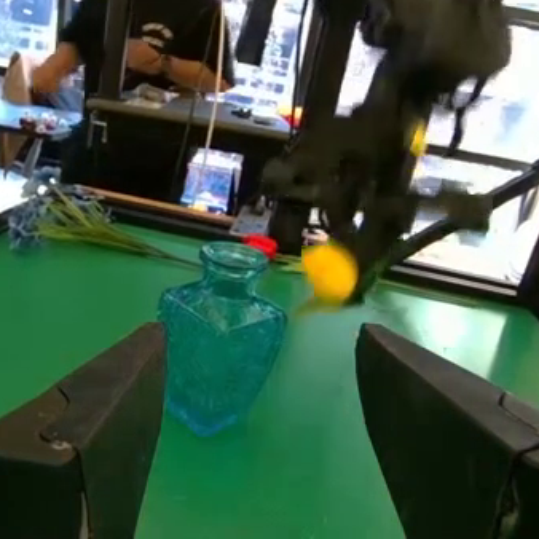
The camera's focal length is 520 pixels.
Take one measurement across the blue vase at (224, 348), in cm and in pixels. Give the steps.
True size ≈ 12.9 cm
Endpoints: (215, 242), (231, 423)
Apparent size = √((231 − 215)² + (423 − 242)²) = 182 px
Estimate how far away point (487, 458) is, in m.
0.060
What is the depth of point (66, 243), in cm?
68.3
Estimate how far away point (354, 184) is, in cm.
39.4
